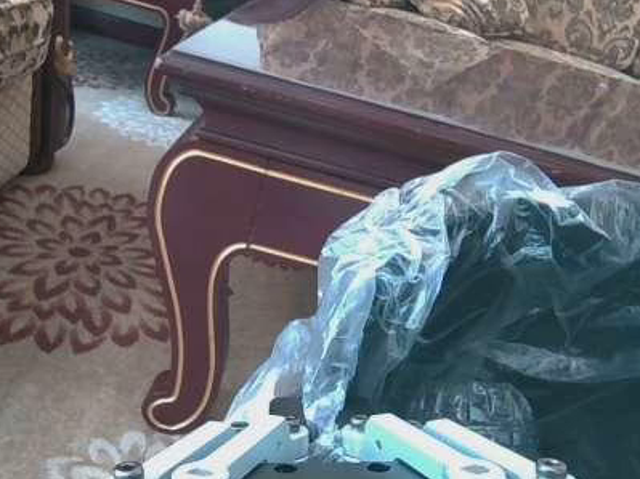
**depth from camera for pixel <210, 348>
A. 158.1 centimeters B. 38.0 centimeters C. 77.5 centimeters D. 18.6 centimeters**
C. 77.5 centimeters

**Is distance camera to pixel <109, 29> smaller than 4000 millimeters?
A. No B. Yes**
B. Yes

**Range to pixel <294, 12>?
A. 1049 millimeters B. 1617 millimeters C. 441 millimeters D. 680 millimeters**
A. 1049 millimeters

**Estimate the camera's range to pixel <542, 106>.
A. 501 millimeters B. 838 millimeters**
B. 838 millimeters

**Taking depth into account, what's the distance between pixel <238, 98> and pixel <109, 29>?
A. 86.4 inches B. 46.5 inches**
A. 86.4 inches

